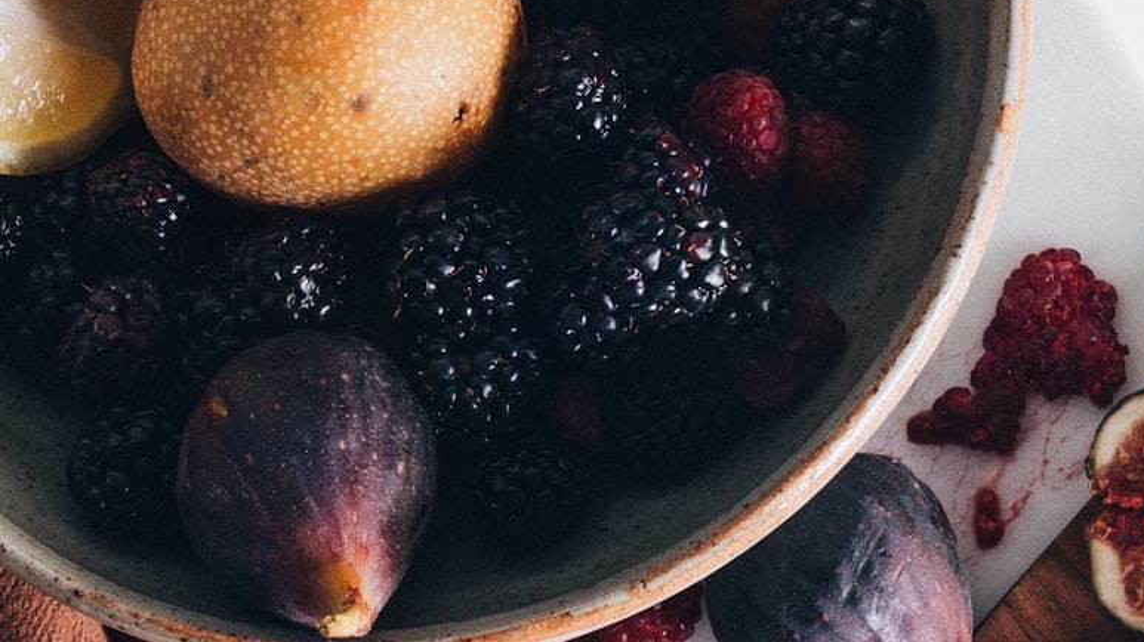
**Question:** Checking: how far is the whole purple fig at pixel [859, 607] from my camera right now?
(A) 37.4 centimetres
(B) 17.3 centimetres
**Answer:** A

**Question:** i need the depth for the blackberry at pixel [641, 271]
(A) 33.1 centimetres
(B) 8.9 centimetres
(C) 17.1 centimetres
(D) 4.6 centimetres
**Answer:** A

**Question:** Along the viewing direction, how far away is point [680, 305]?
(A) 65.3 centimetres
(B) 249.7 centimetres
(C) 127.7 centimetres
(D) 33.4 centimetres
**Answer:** D

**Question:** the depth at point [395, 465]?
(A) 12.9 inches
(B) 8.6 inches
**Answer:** A

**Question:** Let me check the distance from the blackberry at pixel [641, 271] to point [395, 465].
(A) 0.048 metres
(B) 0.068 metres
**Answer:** A

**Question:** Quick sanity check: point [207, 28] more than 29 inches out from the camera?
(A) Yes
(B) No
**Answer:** B

